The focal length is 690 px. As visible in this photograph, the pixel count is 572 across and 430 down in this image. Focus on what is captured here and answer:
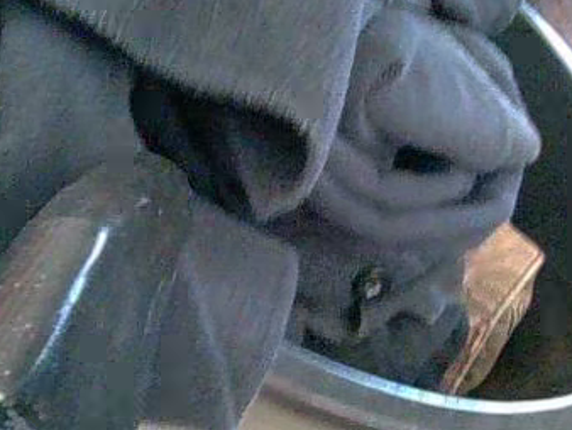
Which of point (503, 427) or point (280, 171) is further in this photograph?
point (503, 427)

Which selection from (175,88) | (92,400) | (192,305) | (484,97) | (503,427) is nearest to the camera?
(92,400)

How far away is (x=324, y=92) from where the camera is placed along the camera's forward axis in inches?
4.41

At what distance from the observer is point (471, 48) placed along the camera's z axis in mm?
258

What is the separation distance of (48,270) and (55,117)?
0.139 ft

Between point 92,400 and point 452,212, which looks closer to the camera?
point 92,400

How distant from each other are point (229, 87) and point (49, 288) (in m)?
0.06

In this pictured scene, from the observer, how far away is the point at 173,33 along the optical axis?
0.359 feet

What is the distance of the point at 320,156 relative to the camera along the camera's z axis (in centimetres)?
11.5

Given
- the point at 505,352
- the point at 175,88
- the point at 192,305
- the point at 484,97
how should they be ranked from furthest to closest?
the point at 505,352
the point at 484,97
the point at 175,88
the point at 192,305

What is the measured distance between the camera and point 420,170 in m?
0.20

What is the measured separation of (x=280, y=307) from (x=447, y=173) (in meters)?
0.10

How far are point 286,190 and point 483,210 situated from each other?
114 millimetres

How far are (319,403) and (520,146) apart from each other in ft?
0.40

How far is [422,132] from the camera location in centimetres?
18.8

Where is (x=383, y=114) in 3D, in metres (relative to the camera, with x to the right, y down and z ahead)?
(0.026, -0.026, 0.179)

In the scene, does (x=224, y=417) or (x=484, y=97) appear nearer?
(x=224, y=417)

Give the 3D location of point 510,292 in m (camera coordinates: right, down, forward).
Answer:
(0.103, 0.035, 0.312)

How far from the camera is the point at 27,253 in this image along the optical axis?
6.8cm

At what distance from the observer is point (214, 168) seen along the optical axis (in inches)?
5.15

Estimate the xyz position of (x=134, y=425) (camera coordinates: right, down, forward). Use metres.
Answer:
(-0.017, 0.024, 0.079)

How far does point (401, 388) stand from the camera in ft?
0.50
